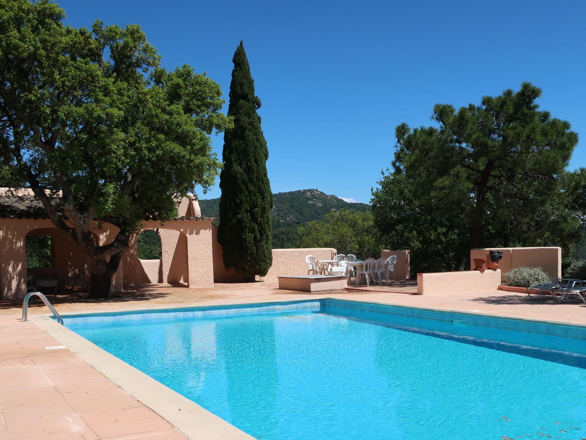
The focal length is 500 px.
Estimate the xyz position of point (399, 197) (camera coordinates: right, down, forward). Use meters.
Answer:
(4.43, -0.94, 20.75)

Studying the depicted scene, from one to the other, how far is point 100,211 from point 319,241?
29260 millimetres

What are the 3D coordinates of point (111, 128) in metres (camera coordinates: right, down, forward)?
(-4.21, -2.12, 11.62)

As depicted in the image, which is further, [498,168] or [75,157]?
[498,168]

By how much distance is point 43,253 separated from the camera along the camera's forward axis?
18.4m

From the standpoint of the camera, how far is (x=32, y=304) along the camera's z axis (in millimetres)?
12812

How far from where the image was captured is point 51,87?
11.8 meters

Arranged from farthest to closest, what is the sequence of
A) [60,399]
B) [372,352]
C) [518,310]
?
[518,310]
[372,352]
[60,399]

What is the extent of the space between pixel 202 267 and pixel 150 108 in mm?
7079

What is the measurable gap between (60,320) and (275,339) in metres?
4.13

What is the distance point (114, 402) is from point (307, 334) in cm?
587

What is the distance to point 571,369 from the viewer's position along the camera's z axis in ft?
22.1

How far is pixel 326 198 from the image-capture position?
6234cm

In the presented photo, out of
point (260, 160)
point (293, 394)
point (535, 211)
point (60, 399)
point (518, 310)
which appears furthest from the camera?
point (260, 160)

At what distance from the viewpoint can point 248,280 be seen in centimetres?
1947

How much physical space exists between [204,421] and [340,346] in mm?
5243

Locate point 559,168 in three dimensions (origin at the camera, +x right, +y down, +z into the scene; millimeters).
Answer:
(7778, -1491, 14625)

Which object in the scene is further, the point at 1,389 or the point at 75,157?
the point at 75,157

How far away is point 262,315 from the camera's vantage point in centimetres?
1220

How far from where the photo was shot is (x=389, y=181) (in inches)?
845

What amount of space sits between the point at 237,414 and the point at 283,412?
0.49m

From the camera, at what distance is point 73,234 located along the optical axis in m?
13.3

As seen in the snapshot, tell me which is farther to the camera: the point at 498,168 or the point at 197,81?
the point at 498,168
